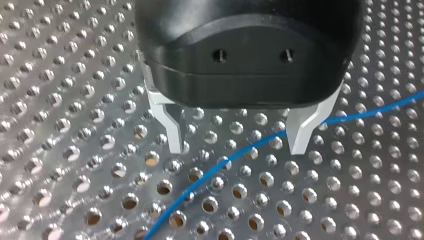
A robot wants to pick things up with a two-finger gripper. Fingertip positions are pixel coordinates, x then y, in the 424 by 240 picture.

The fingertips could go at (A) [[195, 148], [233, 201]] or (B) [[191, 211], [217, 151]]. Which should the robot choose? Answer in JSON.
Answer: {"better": "A", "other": "slips"}

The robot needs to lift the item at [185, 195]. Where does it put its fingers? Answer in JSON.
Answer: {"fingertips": [[194, 161], [221, 195]]}

